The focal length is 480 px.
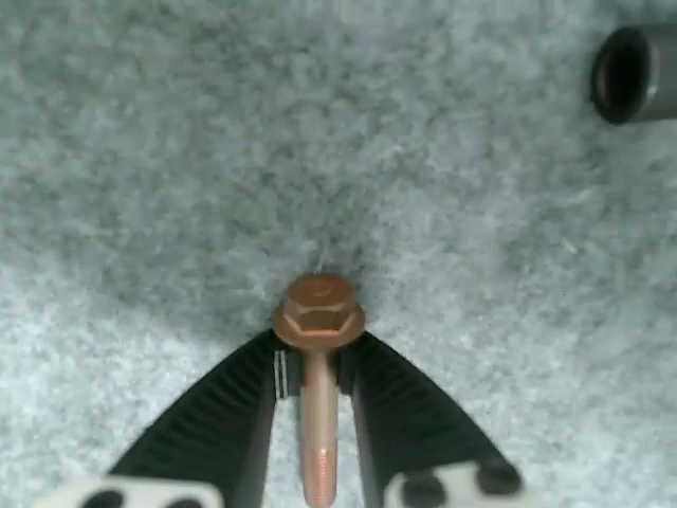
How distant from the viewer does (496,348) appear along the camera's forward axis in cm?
12.9

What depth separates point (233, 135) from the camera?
97mm

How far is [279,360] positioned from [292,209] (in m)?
0.04

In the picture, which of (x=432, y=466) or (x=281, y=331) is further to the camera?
(x=281, y=331)

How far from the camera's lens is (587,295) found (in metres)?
0.12

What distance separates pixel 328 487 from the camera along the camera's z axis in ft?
0.45

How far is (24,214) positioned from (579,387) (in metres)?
0.15

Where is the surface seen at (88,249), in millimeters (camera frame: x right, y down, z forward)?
(-54, -1, 105)

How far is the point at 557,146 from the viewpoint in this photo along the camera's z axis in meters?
0.10

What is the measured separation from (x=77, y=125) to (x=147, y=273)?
0.03m

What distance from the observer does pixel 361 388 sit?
0.10 metres

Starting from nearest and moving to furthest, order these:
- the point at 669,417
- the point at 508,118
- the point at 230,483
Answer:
the point at 230,483
the point at 508,118
the point at 669,417

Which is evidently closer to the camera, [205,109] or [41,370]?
[205,109]

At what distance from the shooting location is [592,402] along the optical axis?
14.1cm

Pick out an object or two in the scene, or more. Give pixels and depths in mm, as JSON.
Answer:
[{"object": "copper bolt", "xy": [318, 315], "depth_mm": 104}]

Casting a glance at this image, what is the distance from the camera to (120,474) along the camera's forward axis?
80 mm

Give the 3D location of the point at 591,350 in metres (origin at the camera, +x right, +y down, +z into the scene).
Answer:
(0.070, 0.027, 0.132)

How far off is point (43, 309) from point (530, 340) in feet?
0.40
